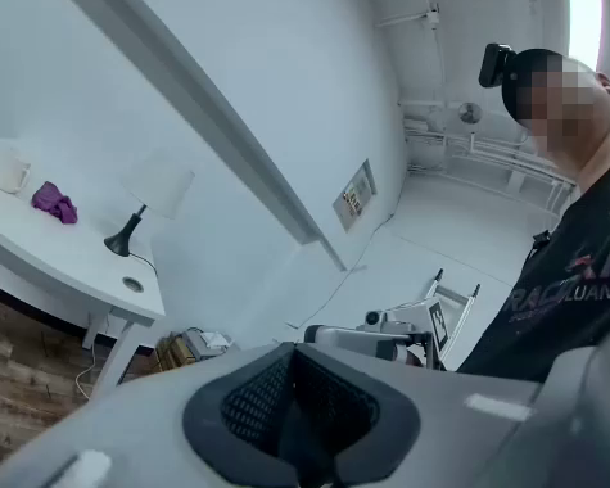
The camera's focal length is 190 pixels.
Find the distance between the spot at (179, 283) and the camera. roughly 0.96 meters
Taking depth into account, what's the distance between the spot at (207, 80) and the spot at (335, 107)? roughly 0.81 meters
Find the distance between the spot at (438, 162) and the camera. roughly 1.94 meters
